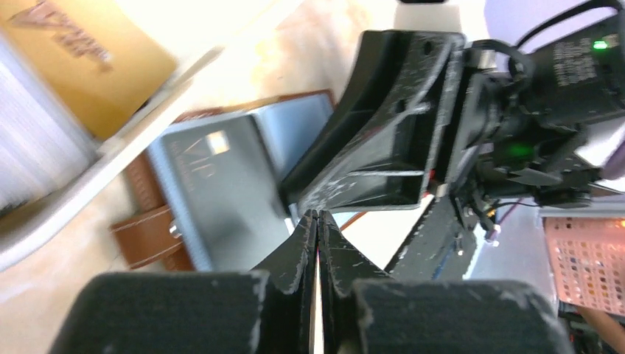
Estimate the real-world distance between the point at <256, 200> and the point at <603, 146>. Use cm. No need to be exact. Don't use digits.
Twenty-six centimetres
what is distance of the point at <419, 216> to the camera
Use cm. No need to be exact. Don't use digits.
Thirty-four centimetres
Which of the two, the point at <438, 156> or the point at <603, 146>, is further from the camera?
The point at <603, 146>
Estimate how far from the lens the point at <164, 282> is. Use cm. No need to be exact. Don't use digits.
Three centimetres
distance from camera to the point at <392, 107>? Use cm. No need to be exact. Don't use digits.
Seventeen centimetres
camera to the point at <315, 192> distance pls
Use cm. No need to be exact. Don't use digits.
Seventeen centimetres
